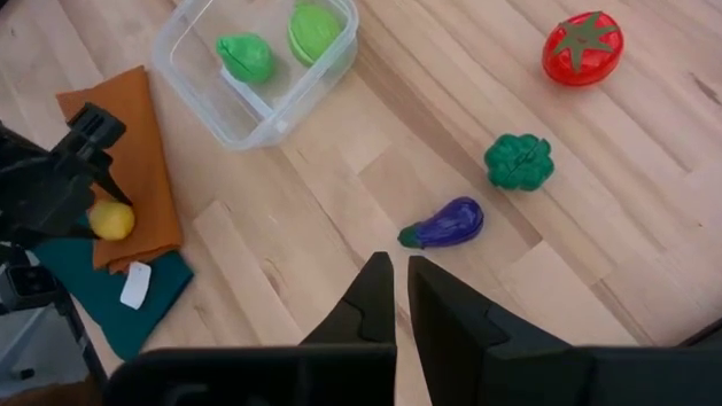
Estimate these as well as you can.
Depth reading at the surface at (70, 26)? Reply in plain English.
I'd say 20.3 inches.
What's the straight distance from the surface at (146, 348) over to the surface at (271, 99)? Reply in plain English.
Approximately 12.2 inches.
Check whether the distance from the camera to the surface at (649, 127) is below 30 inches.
yes
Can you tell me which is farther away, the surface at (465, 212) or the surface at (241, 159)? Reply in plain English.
That would be the surface at (241, 159).
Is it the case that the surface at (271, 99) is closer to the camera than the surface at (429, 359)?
no
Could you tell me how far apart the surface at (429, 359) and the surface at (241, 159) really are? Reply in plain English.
roughly 14.3 inches
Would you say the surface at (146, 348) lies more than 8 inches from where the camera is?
yes
